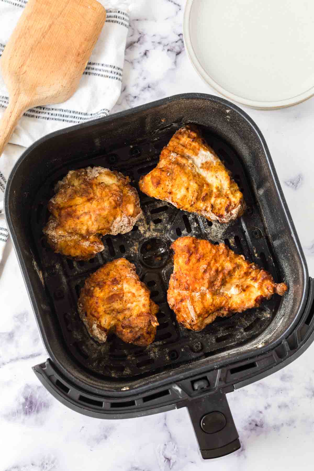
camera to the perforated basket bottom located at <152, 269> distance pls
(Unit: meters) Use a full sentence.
The perforated basket bottom located at <152, 269> sits 0.713 m from the camera.
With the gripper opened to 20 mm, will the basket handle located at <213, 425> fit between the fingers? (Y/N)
N
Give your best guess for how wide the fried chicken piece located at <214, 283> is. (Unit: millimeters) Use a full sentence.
Width-wise, the fried chicken piece located at <214, 283> comes in at 78 mm.
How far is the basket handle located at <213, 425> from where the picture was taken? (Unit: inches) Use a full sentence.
Along the camera's viewing axis, the basket handle located at <213, 425> is 23.3 in out.
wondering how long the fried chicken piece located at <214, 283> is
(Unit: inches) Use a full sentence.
Measured along its longest side, the fried chicken piece located at <214, 283> is about 4.6 in.
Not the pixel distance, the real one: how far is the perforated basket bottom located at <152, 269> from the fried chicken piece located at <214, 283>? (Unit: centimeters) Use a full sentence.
Measured in 3D, the distance from the perforated basket bottom located at <152, 269> to the fried chicken piece located at <214, 283> is 7.8 cm.
